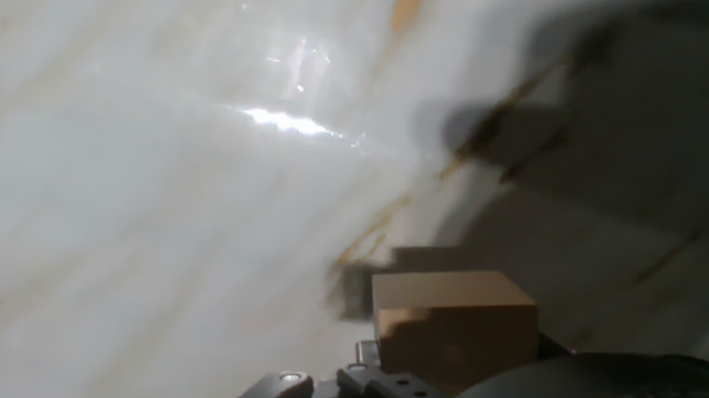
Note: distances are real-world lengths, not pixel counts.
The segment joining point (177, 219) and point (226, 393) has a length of 9.7cm.
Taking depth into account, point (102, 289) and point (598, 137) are 25.9cm apart.
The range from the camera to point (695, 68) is 28.5cm.
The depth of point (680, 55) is 28.5cm.
